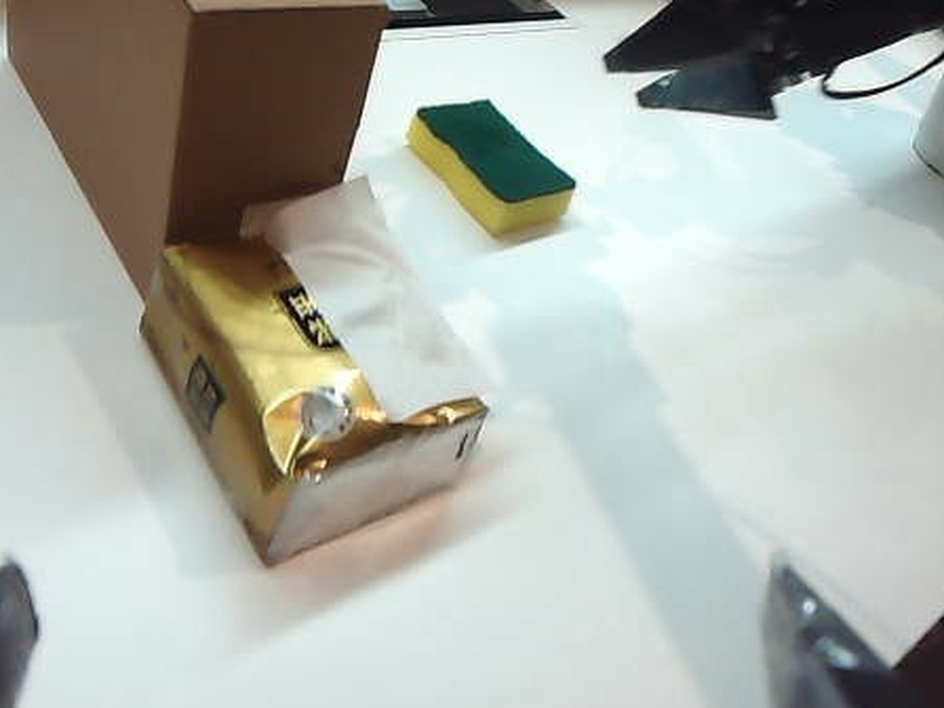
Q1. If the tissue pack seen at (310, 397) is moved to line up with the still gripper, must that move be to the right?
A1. yes

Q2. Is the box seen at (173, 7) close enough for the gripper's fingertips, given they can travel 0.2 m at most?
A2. no

